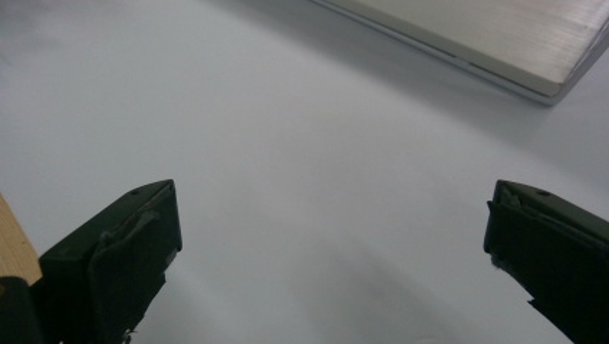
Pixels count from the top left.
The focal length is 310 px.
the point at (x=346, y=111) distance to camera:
19.3 cm
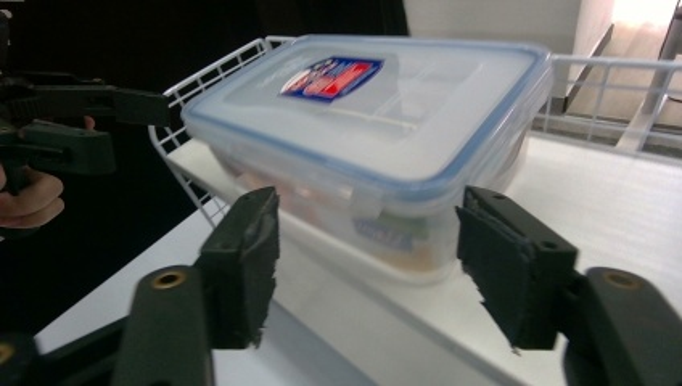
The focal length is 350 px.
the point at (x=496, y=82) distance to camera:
16.2 cm
